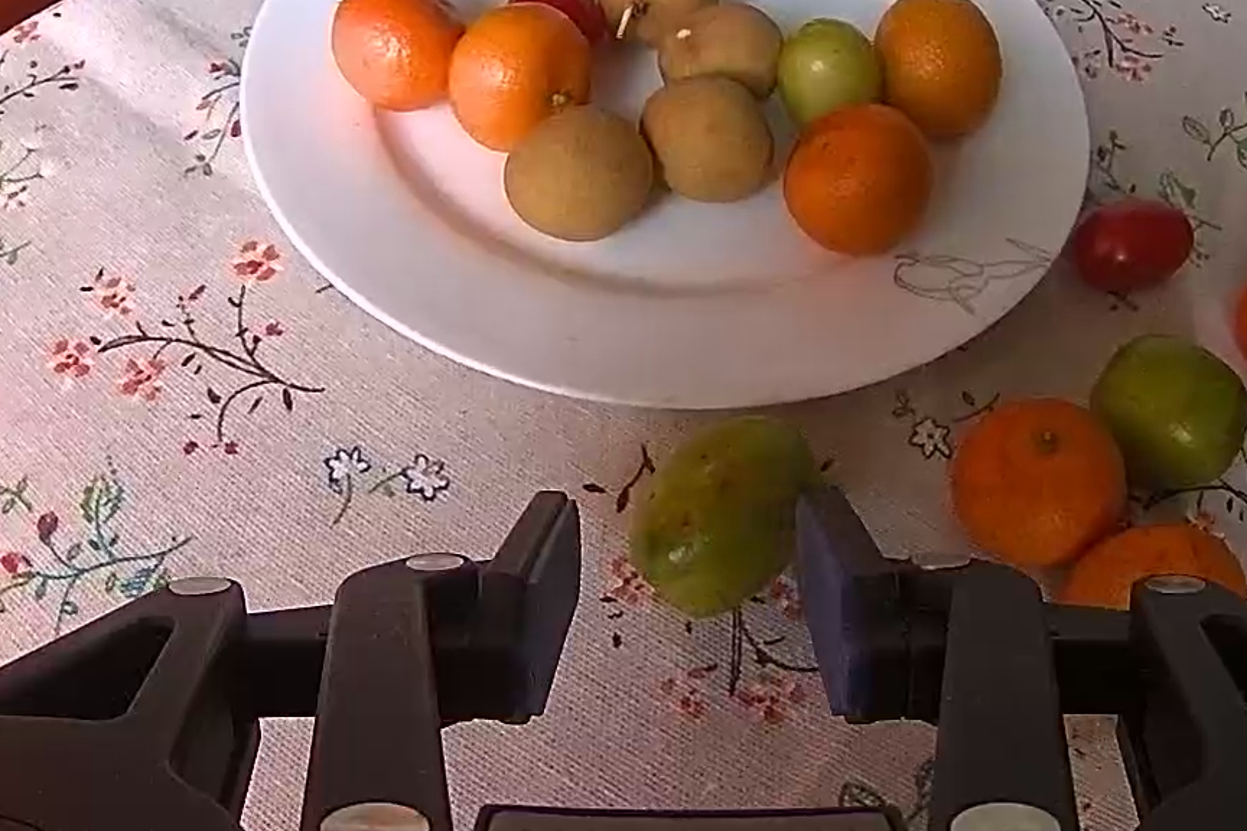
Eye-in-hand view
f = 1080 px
Question: Distance, the white plate @ column 710, row 305 to the tomato @ column 1127, row 245? [cm]
Answer: about 9.6 cm

Question: Before I do anything, I need to know how wide the tomato @ column 1127, row 245 is. [cm]
Answer: about 2.1 cm

Question: Depth check: which is nearer the camera, the tomato @ column 1127, row 245 or the green fruit @ column 710, row 533?
Answer: the green fruit

